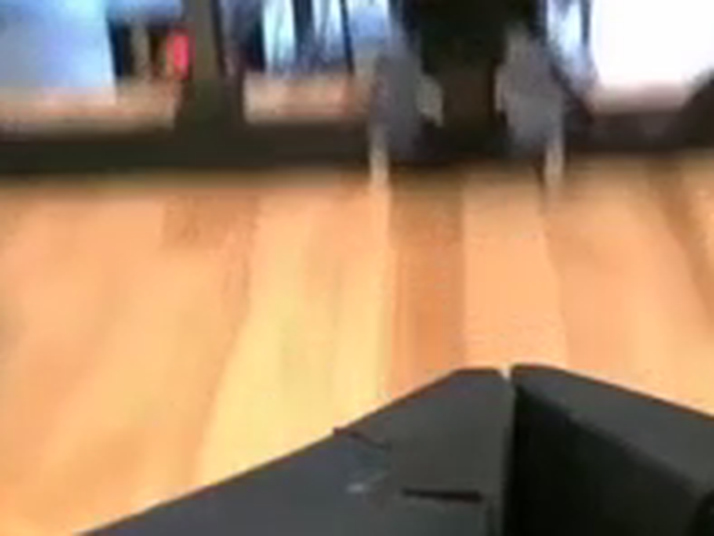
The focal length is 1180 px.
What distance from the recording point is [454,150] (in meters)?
0.706

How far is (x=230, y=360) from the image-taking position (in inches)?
21.48

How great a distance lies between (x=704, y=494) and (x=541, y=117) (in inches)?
26.22

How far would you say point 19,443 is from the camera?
0.498 m

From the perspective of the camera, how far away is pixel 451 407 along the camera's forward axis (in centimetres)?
9.4

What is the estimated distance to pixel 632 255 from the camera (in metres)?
0.610

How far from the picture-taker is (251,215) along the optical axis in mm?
689

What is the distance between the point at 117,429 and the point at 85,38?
3.375m

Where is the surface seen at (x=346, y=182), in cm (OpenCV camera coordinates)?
(-0.6, -5.3, 72.3)

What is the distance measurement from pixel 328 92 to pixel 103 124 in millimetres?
160

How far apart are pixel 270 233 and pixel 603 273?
0.190 m

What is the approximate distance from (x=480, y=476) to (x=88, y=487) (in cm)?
40.9

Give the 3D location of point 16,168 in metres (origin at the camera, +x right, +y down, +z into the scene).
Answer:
(-0.217, -0.064, 0.757)

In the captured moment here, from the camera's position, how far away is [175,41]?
2.478 m

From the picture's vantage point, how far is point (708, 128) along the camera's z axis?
0.713 meters

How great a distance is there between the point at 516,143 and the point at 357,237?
124 mm

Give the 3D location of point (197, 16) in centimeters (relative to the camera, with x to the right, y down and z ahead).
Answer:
(-27.0, -43.0, 199.4)

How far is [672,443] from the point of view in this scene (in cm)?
8.0
